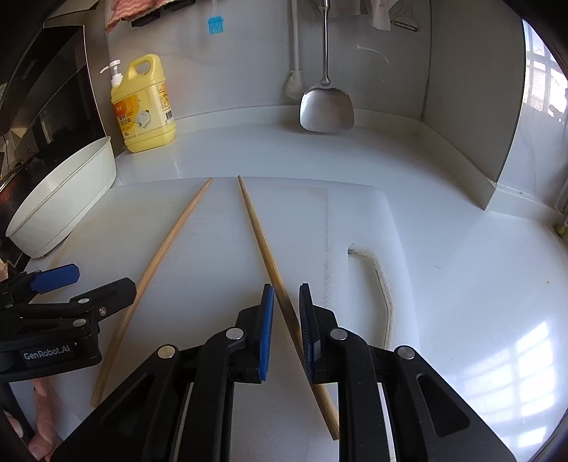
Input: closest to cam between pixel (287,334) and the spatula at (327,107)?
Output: Pixel (287,334).
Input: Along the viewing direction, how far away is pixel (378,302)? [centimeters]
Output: About 12.7 cm.
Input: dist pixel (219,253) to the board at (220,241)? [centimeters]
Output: About 1.3 cm.
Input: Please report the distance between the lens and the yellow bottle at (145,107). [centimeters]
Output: About 31.1 cm.
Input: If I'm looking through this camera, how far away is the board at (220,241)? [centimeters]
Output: About 16.5 cm.
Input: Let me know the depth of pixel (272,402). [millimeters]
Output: About 89 mm.
